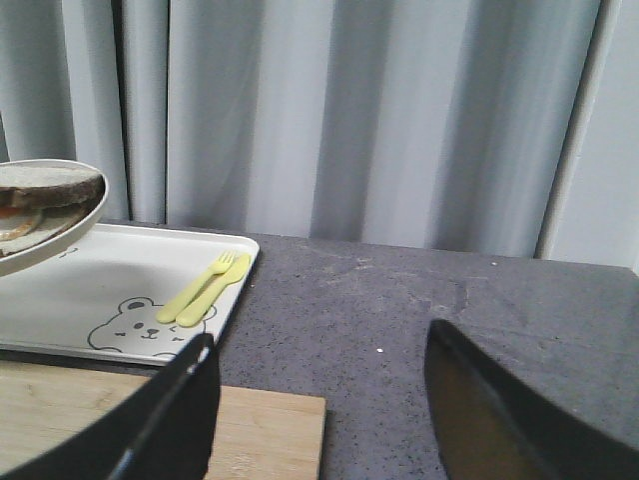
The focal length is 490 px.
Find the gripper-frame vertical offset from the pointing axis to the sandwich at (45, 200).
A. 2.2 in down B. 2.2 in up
A
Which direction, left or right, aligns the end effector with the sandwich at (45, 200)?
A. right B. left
B
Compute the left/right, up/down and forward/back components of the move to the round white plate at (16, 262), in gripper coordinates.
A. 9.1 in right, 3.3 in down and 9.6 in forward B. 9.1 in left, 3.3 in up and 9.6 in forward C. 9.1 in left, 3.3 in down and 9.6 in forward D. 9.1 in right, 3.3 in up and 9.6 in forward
C
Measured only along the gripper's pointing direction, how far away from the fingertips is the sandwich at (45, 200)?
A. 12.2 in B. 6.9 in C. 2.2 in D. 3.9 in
A
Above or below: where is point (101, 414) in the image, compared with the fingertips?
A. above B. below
B
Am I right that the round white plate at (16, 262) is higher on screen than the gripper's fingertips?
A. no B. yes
B
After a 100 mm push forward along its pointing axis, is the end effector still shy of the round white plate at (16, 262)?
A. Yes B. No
A
